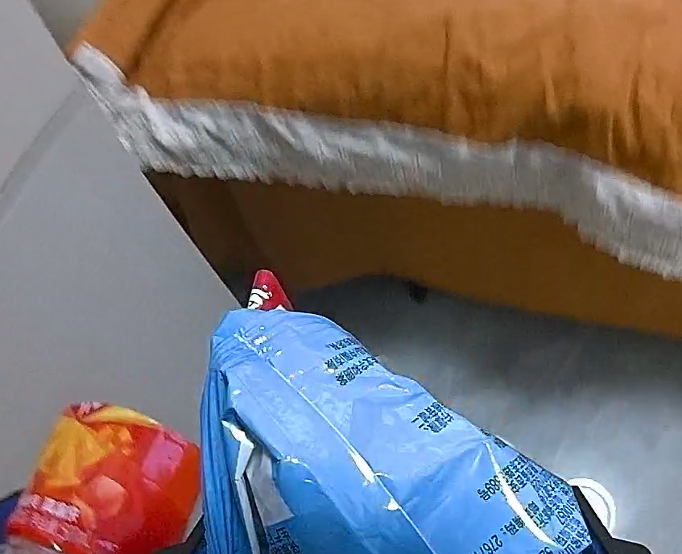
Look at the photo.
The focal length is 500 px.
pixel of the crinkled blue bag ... (x=368, y=489)
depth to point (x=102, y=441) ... 15 cm
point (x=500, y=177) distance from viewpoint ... 44 cm
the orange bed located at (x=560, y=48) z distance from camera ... 38 cm
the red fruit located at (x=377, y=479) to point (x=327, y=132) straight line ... not in this picture
